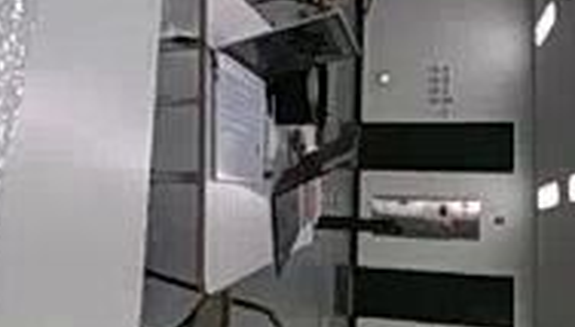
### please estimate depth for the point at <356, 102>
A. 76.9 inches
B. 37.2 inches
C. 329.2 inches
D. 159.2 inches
C

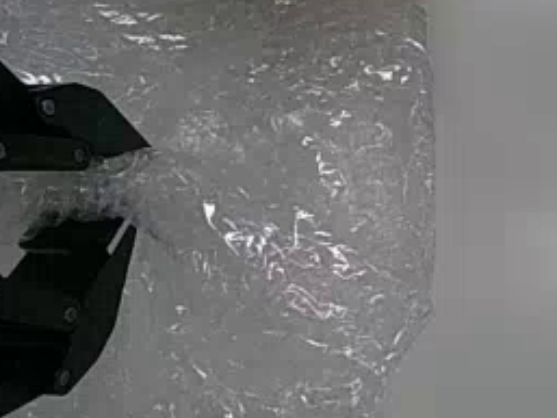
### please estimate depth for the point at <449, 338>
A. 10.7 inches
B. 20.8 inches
A

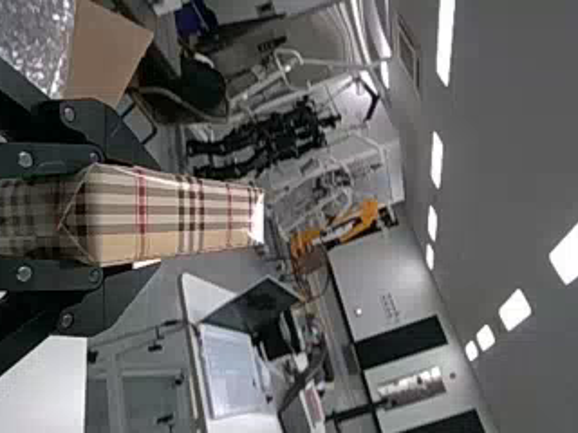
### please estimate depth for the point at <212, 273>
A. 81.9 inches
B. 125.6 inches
B

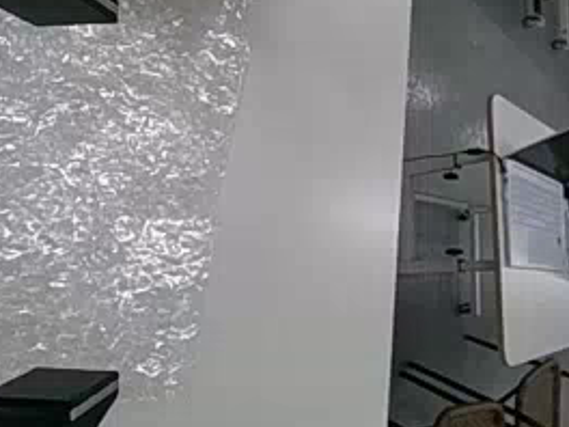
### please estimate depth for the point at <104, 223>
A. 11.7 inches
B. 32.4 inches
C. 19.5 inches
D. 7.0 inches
A

